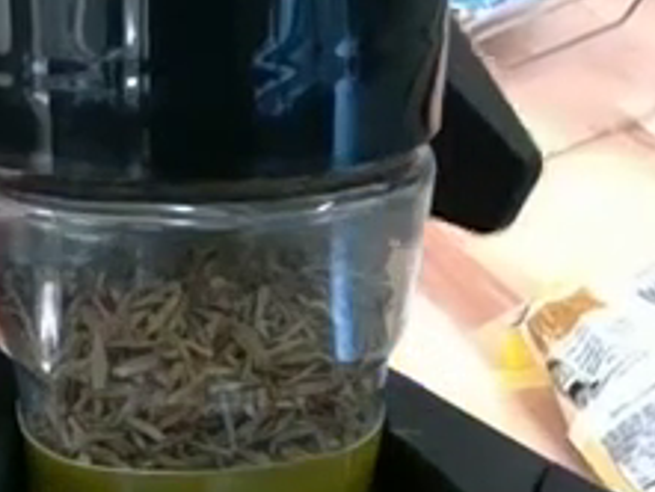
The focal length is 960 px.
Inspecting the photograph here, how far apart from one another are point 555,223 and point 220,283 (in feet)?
1.290

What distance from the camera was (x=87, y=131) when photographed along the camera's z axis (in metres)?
0.061

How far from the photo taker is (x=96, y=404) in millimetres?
67

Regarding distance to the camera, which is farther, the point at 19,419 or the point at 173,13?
the point at 19,419

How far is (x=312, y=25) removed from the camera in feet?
0.203

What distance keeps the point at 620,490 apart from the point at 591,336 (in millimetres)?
51

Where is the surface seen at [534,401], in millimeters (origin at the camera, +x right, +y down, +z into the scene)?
(75, 58, 392)

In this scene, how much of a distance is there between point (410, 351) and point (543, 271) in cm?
6.6

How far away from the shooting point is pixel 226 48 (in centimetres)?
6.0

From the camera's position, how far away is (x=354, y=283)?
70 mm

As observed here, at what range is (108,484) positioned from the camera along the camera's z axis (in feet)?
0.223

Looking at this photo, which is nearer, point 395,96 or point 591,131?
point 395,96

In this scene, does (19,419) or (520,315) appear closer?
(19,419)

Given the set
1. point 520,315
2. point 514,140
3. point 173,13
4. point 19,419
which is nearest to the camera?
point 173,13

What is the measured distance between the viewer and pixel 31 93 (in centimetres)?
6.1

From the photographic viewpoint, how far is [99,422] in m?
0.067

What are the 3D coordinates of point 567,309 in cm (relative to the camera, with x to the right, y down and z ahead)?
(8.1, 2.2, 37.0)

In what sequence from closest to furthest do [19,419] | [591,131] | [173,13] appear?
[173,13], [19,419], [591,131]

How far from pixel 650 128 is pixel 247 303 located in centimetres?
43.6

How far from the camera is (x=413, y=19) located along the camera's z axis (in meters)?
0.067

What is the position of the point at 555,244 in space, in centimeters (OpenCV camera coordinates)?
(9.2, -0.1, 43.8)

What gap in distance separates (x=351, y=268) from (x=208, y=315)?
0.035 feet

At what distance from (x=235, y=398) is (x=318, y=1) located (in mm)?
27
